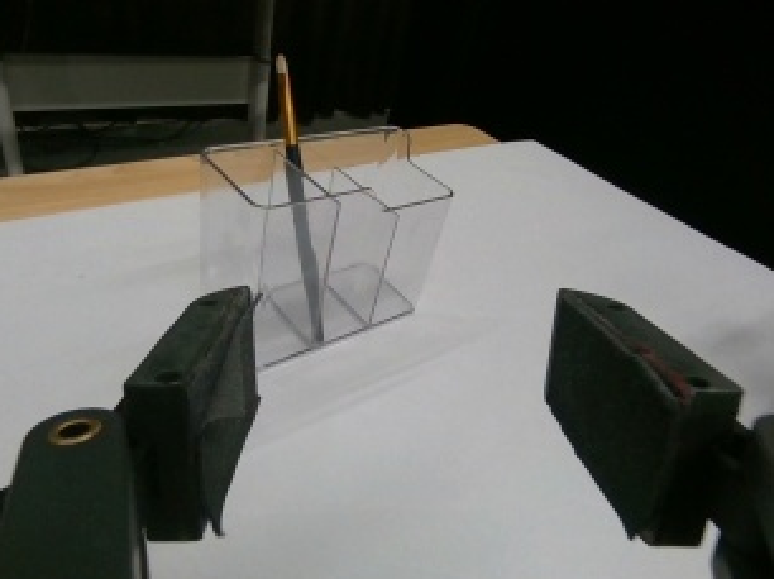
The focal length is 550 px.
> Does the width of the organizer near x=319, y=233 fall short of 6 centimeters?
no
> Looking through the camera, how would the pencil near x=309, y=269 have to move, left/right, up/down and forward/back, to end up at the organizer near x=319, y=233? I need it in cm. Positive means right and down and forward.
[+0.5, -1.6, -1.1]
